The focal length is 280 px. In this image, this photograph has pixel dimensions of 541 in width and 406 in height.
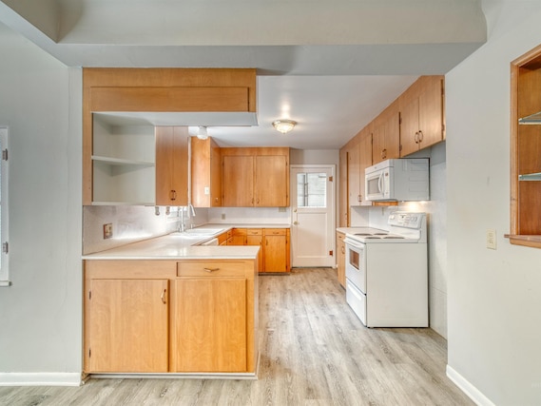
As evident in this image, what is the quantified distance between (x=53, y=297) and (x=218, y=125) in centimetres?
171

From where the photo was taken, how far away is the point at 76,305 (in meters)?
1.99

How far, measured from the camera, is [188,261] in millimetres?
2007

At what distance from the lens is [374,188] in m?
3.40

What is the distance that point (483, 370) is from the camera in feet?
5.53

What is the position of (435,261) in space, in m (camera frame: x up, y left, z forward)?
(-0.58, -1.63, 2.79)

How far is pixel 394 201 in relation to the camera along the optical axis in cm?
315

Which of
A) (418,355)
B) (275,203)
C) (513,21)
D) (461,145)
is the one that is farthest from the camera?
(275,203)

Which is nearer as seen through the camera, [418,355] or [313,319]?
[418,355]

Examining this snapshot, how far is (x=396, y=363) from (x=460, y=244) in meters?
1.07

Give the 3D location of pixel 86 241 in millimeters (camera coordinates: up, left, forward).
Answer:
(-270, 1308, 2043)

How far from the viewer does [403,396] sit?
6.06ft

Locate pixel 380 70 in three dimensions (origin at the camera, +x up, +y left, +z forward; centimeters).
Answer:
(91, -76, 196)

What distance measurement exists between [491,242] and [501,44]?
43.2 inches

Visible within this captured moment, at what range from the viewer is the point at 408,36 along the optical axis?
163cm

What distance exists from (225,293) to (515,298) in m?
1.67

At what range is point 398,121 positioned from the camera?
2.90m

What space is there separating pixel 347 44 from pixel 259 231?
3.81 m

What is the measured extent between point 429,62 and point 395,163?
124 centimetres

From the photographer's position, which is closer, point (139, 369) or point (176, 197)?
point (139, 369)

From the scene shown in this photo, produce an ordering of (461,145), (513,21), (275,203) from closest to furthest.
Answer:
(513,21) → (461,145) → (275,203)

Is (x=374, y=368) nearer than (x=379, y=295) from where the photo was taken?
Yes

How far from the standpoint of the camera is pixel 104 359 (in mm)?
1995
